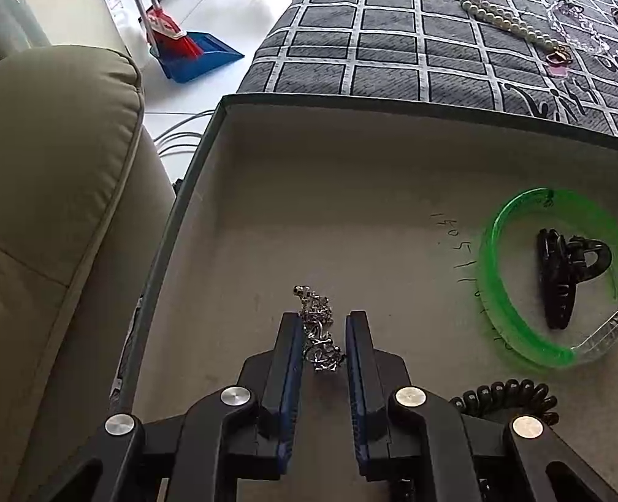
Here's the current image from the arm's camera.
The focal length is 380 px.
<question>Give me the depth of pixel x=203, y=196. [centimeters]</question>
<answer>~14 cm</answer>
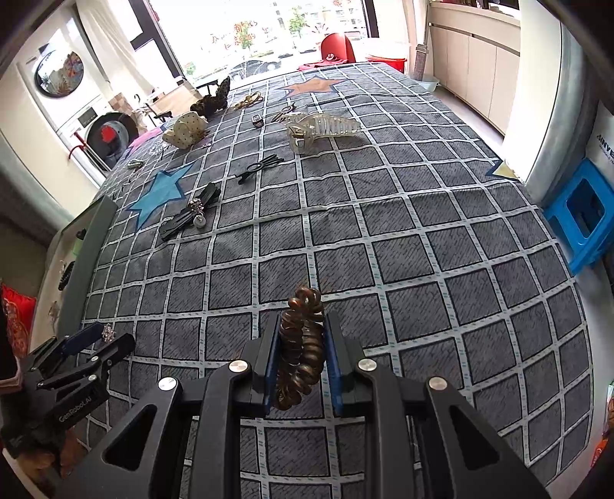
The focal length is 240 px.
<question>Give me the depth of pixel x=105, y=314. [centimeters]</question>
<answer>~19 cm</answer>
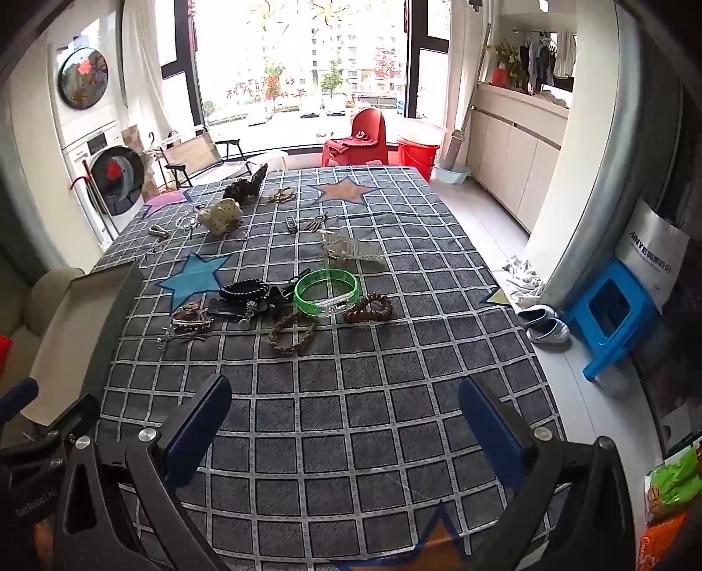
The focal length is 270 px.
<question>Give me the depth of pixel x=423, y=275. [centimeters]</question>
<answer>~35 cm</answer>
